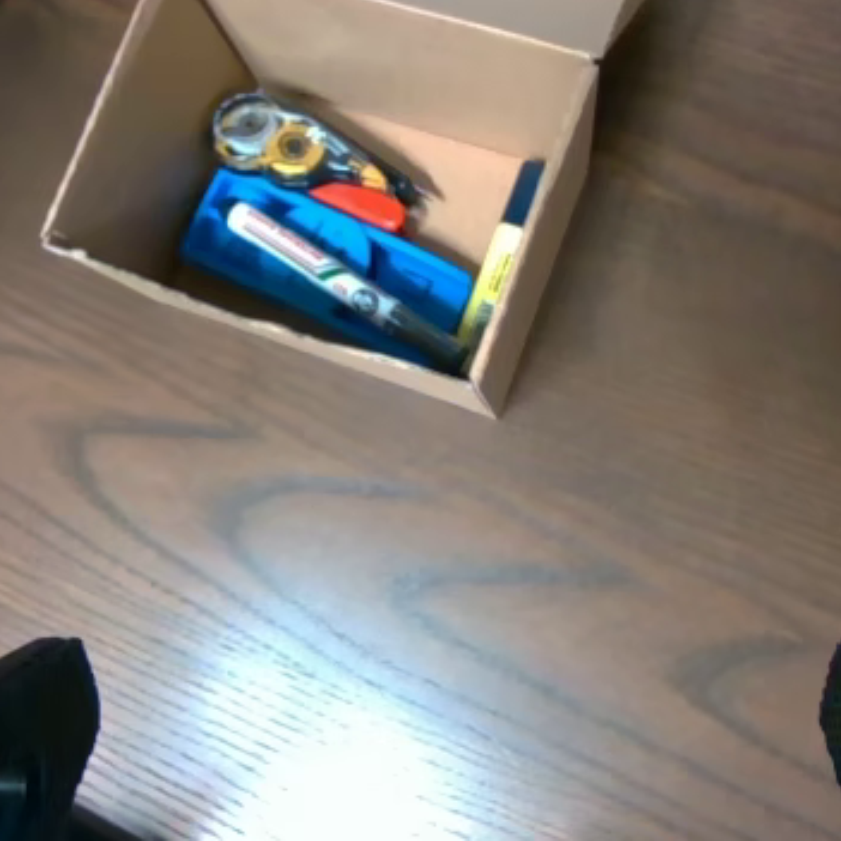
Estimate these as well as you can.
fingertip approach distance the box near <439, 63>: 29.9 centimeters
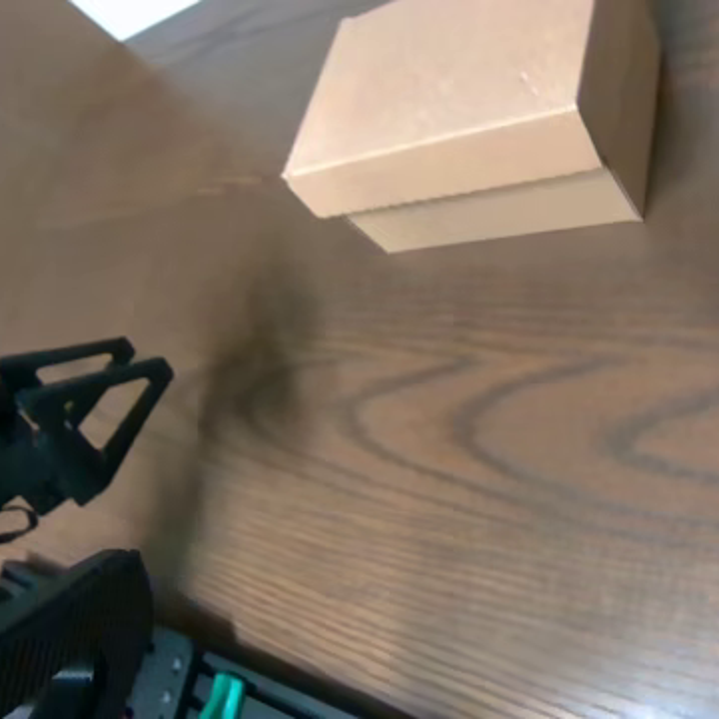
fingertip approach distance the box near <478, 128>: 27.1 centimeters
